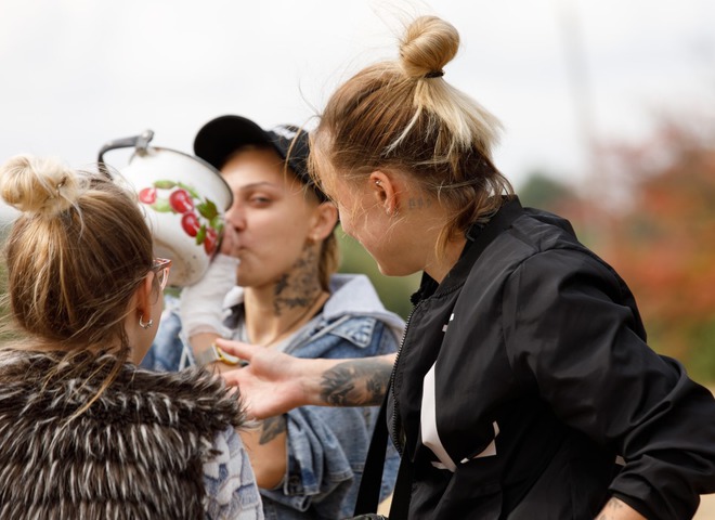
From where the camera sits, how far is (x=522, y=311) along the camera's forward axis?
1517 millimetres

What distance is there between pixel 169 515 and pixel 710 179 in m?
10.8

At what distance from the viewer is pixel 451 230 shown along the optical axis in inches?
70.7

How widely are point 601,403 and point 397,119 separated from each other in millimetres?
648

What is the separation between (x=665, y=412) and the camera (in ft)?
4.66

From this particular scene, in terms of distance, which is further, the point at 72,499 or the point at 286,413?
the point at 286,413

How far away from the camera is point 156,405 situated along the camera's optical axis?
168 centimetres

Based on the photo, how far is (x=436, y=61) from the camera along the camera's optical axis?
1.75 m

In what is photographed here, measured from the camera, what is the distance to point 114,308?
1.74m

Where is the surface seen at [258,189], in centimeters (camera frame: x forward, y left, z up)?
(282, 30, 21)

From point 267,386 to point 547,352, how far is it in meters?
1.04

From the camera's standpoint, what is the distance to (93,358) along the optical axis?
171cm

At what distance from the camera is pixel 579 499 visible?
1.53 metres

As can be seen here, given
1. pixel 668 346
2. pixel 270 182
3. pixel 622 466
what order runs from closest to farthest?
1. pixel 622 466
2. pixel 270 182
3. pixel 668 346

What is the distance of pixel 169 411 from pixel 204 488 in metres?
0.16

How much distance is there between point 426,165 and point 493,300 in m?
0.33

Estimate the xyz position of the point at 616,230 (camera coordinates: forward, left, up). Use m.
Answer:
(12.21, -3.38, 0.39)

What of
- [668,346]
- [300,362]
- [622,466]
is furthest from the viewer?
[668,346]

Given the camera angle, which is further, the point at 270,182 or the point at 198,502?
the point at 270,182

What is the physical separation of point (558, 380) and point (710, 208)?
10.7 metres

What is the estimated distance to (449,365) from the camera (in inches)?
63.7

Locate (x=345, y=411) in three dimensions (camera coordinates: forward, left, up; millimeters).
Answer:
(2695, 36, -435)

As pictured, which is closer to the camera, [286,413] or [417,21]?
[417,21]
